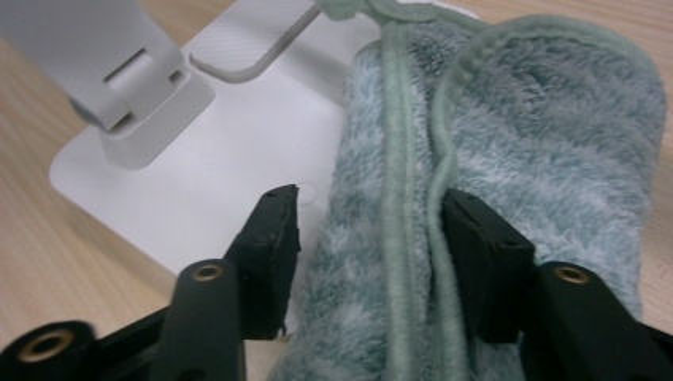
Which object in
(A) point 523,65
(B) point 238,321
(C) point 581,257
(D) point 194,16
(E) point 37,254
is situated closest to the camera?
(B) point 238,321

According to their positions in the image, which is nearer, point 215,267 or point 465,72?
point 215,267

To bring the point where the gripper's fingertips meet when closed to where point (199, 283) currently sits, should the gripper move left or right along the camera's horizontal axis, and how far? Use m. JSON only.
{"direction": "left", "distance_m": 0.033}

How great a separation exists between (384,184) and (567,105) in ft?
0.194

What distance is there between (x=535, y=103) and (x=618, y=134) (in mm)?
22

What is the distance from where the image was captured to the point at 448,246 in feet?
0.280

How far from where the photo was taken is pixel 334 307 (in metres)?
0.083

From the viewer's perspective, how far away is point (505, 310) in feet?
0.229

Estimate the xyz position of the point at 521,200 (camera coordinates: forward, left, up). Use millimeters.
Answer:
(91, -49, -3)

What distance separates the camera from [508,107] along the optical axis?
106 millimetres

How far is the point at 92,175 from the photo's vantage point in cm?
15.0

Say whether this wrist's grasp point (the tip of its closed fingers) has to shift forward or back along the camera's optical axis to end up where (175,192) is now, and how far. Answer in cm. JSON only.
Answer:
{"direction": "forward", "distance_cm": 2.8}

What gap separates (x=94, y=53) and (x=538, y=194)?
0.139 metres

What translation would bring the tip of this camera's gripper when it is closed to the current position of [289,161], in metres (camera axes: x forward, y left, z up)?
(0.023, 0.027, 0.018)

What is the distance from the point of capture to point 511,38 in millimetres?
105

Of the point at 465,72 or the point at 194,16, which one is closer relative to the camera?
the point at 465,72

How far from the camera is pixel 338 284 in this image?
86 millimetres

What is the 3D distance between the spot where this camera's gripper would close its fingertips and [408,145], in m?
0.027

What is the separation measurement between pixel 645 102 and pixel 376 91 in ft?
0.240

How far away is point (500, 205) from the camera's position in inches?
3.64

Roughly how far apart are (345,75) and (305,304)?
103mm

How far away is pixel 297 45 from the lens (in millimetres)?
165

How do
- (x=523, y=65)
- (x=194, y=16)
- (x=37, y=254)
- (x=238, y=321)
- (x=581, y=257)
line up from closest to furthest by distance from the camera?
(x=238, y=321) → (x=581, y=257) → (x=523, y=65) → (x=37, y=254) → (x=194, y=16)

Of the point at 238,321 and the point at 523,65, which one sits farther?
the point at 523,65

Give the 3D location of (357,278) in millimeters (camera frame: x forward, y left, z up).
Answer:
(84, -5, -21)

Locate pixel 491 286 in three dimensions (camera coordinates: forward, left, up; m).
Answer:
(0.068, -0.031, -0.019)

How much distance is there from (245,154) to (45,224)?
8.7cm
